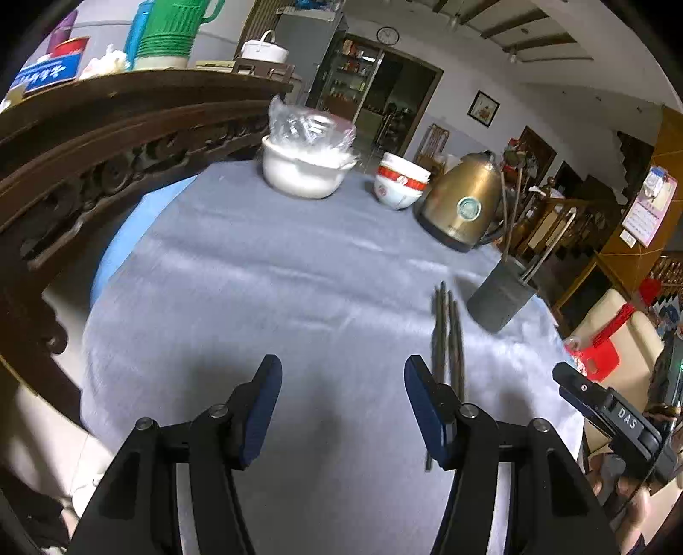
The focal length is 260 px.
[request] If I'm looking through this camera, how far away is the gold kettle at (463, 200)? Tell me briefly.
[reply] The gold kettle at (463, 200) sits about 47.0 cm away.
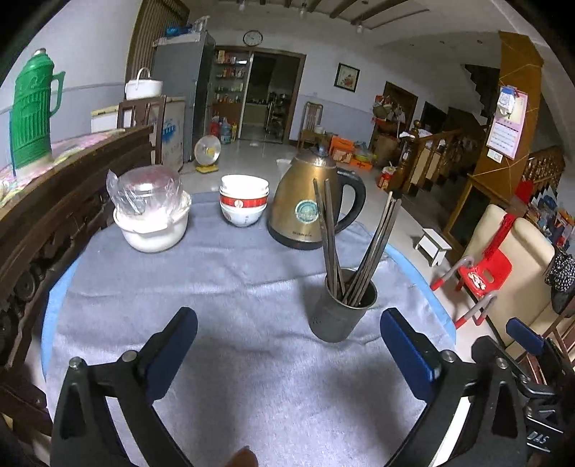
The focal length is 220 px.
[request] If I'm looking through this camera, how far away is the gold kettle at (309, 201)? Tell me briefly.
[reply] The gold kettle at (309, 201) sits about 46.5 cm away.
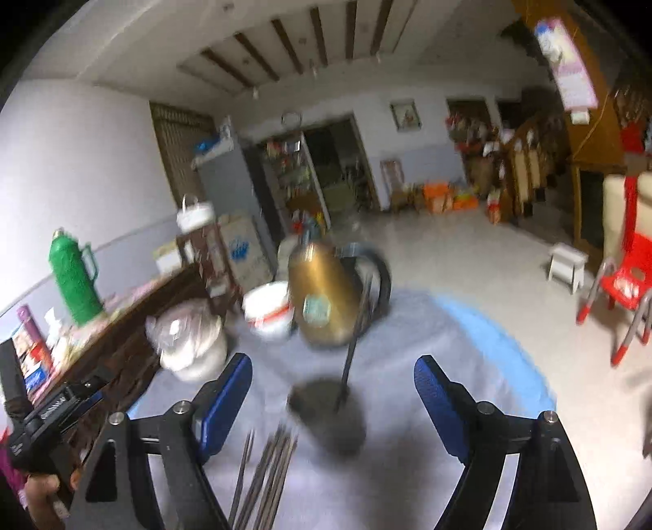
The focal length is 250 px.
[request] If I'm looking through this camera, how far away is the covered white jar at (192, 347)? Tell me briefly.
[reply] The covered white jar at (192, 347) sits about 47.0 cm away.
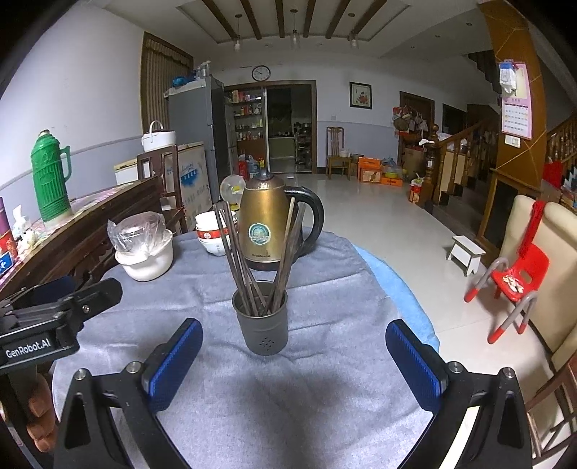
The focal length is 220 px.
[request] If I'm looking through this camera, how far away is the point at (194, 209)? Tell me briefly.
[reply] The point at (194, 209) sits about 212.7 cm away.
